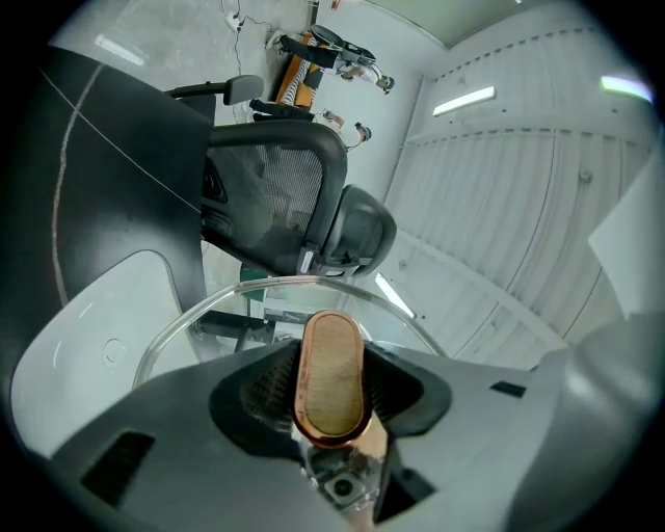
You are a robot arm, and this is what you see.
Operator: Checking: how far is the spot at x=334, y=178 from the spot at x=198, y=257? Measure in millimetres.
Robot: About 306 mm.
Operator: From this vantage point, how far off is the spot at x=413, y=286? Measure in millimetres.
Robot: Estimated at 2410 mm.
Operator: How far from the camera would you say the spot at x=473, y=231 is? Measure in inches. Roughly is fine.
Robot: About 61 in.
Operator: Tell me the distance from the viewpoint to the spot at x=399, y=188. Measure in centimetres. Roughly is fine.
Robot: 319 cm from the camera.
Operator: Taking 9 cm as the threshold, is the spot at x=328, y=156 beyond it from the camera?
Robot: Yes.
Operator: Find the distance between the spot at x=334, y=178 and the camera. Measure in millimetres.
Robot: It's roughly 239 mm from the lens.
